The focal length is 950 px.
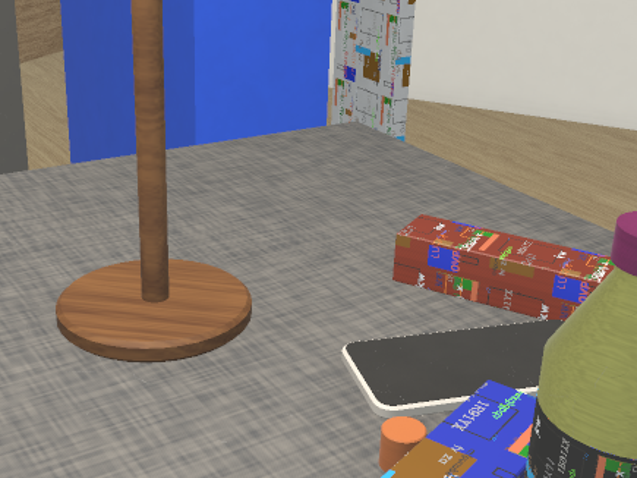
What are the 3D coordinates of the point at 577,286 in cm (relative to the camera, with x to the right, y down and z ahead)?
(16.6, 3.0, 60.1)

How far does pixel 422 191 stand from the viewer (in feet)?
2.752

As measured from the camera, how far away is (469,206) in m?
0.810

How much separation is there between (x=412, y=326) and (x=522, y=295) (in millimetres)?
78

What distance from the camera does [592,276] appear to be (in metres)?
0.599

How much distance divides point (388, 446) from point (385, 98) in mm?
1445

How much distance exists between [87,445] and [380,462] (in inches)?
5.77

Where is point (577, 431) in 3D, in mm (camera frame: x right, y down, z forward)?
(86, 64, 314)

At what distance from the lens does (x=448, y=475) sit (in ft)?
1.323

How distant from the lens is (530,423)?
1.450ft

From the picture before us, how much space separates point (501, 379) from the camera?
53.4 centimetres

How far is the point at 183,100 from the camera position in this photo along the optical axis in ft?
7.120

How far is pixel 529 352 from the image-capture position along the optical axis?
0.563 meters
